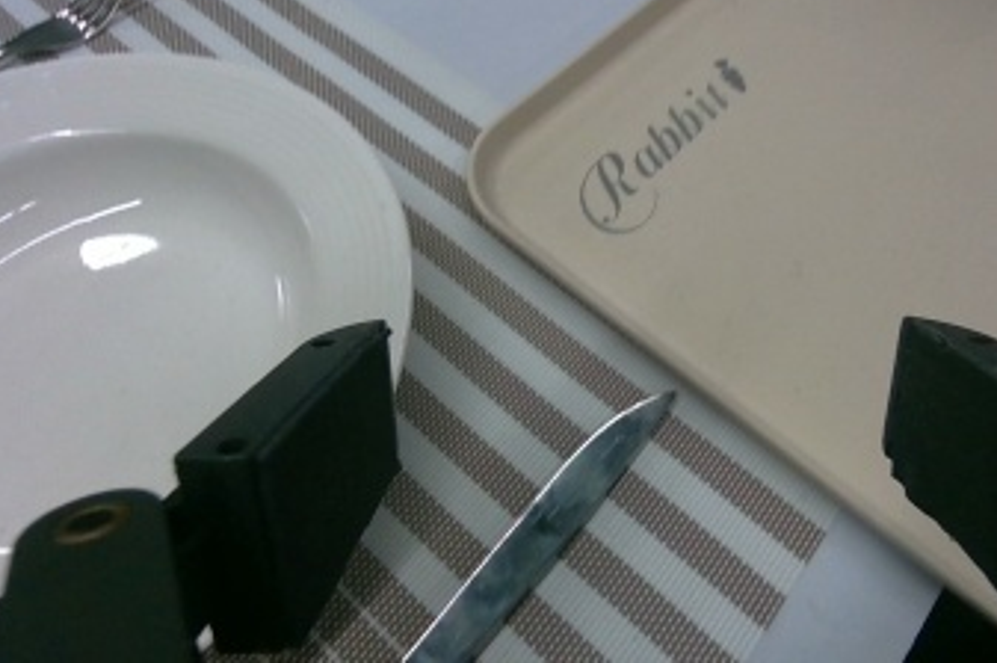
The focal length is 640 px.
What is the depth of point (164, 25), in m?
0.284
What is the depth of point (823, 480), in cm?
19.1
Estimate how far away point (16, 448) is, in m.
0.186
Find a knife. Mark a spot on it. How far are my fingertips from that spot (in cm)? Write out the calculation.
Where the fingertips would meet: pixel (646, 350), depth ~ 11.4 cm
Knife: pixel (557, 522), depth ~ 18.8 cm
Ahead = object depth - fingertip depth = 18.8 - 11.4 = 7.4 cm
Right of the fingertips ~ -2.0 cm
Down from the fingertips ~ 5.5 cm
Straight-line distance = sqrt(ahead**2 + right**2 + down**2) = sqrt(7.4**2 + (-2.0)**2 + 5.5**2) = 9.4 cm
